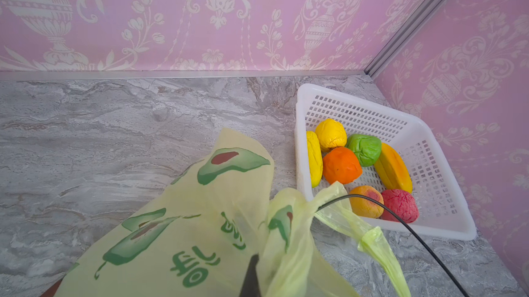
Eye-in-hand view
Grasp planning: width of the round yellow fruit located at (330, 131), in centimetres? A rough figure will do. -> around 6 centimetres
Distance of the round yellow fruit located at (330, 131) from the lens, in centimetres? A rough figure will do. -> around 44 centimetres
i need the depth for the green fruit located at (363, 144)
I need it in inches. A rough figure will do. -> around 18 inches
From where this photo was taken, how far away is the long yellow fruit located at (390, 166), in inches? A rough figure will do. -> around 19 inches
